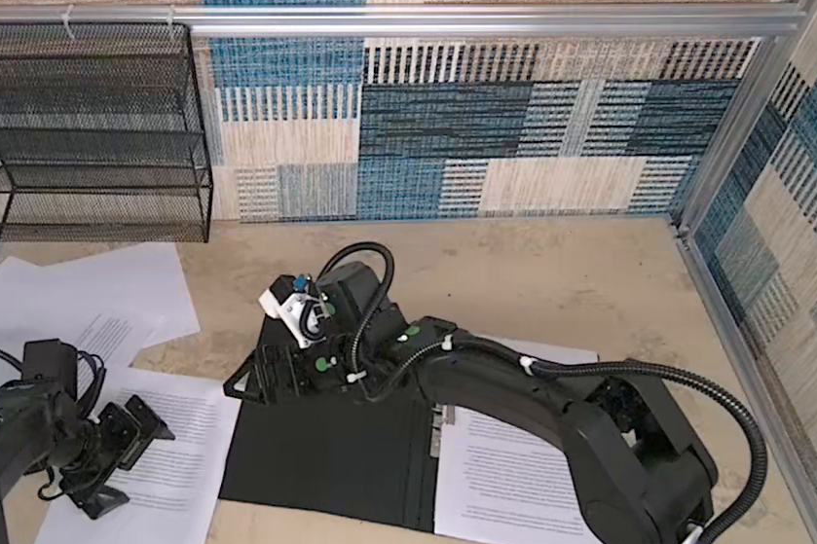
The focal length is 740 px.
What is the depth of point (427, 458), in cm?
96.0
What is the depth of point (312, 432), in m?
0.987
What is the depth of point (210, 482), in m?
0.948
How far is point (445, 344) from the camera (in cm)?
68.6
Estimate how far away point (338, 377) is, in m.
0.821
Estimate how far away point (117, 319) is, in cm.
111.1
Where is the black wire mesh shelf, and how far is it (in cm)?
(54, 132), 112.1 cm
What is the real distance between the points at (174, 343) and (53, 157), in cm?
36.5
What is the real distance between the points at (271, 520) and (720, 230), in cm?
85.5
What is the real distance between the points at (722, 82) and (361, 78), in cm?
52.6
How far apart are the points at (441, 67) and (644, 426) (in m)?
0.638
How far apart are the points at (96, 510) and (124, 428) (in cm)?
10.2
